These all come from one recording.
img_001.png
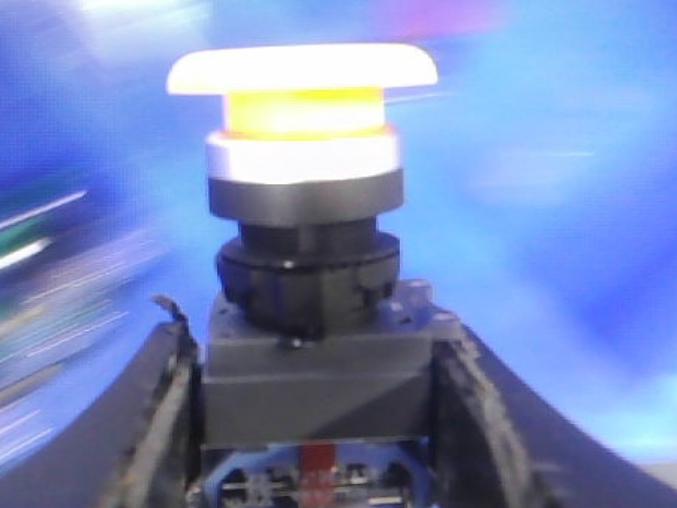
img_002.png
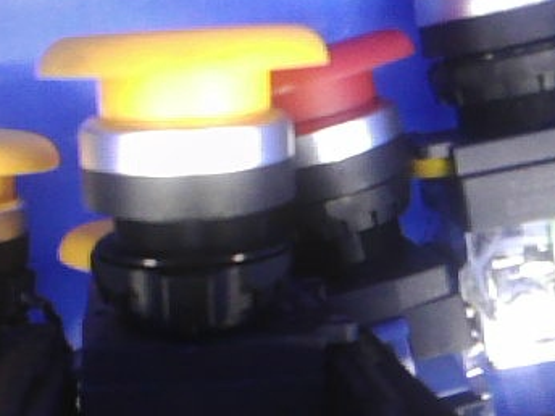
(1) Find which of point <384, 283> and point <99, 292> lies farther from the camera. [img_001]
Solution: Point <99, 292>
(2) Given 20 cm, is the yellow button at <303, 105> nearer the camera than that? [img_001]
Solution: Yes
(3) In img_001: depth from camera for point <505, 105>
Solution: 48.8 cm
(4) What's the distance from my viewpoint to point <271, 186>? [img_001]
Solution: 10.5 cm
